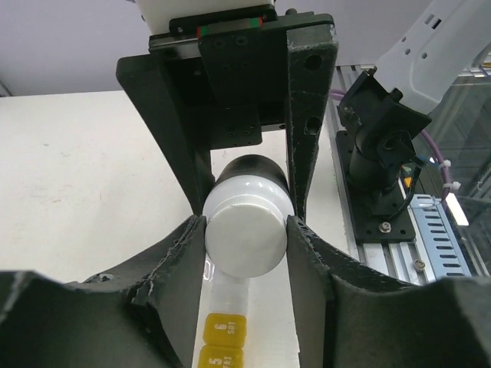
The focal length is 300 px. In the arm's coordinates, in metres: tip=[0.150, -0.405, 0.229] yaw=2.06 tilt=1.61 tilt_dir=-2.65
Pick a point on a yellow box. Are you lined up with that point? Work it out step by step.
Yellow box: pixel (225, 330)
Spot straight below the gripper: (246, 223)
Error right in the picture ≈ -0.038 m
Error up in the picture ≈ 0.003 m
Picture right, in the arm's axes = (cos(yaw), sin(yaw)) = (cos(2.06), sin(2.06)) = (-0.470, 0.883)
Picture up, in the arm's axes = (-sin(yaw), cos(yaw)) = (-0.883, -0.470)
Move = error right · picture right + error up · picture up = -0.038 · (-0.470, 0.883) + 0.003 · (-0.883, -0.470) = (0.015, -0.035) m
New position = tip + move = (0.150, -0.405) + (0.015, -0.035) = (0.165, -0.440) m
Distance to move = √(0.015² + (-0.035)²) = 0.038 m
Lined up (within 0.02 m)? 0.038 ≥ 0.02, so no
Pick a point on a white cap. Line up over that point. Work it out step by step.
White cap: pixel (248, 208)
Spot straight below the gripper: (246, 223)
Error right in the picture ≈ 0.003 m
Error up in the picture ≈ -0.004 m
Picture right, in the arm's axes = (cos(yaw), sin(yaw)) = (cos(2.06), sin(2.06)) = (-0.470, 0.883)
Picture up, in the arm's axes = (-sin(yaw), cos(yaw)) = (-0.883, -0.470)
Move = error right · picture right + error up · picture up = 0.003 · (-0.470, 0.883) + (-0.004) · (-0.883, -0.470) = (0.002, 0.005) m
New position = tip + move = (0.150, -0.405) + (0.002, 0.005) = (0.152, -0.400) m
Distance to move = √(0.002² + 0.005²) = 0.005 m
Lined up to begin with (within 0.02 m)? 0.005 < 0.02, so yes
